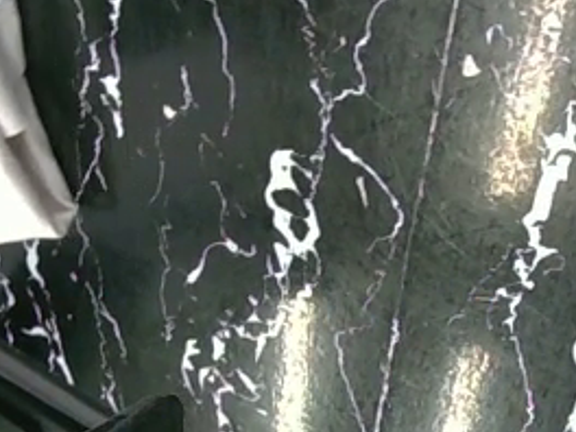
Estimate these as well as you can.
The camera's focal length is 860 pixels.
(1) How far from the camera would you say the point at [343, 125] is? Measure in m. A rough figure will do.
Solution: Its depth is about 0.30m.
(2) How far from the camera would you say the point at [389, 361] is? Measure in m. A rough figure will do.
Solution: Its depth is about 0.33m.
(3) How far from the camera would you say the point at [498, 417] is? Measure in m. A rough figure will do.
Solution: Its depth is about 0.31m.
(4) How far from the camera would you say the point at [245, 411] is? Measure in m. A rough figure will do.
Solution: Its depth is about 0.41m.
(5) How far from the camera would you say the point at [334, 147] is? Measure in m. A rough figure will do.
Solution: Its depth is about 0.30m.
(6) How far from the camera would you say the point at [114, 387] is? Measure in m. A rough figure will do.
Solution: Its depth is about 0.47m.
